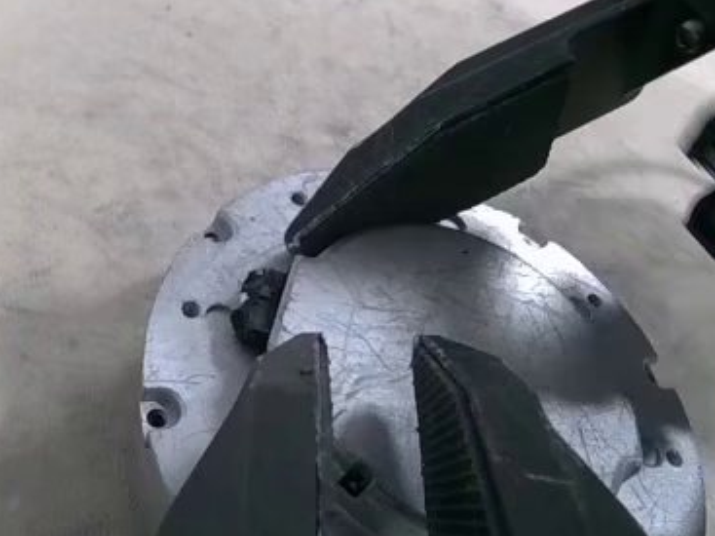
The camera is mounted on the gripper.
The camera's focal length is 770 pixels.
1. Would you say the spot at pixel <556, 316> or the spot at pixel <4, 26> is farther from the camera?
spot at pixel <4, 26>
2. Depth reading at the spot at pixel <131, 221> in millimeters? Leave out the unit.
148
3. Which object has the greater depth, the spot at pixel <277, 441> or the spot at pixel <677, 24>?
spot at pixel <677, 24>
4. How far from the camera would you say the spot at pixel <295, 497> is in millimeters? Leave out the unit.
65
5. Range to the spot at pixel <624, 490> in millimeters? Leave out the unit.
124
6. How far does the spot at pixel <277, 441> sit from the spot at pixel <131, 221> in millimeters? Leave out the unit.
88
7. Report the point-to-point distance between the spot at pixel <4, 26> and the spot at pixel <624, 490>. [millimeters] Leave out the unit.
158
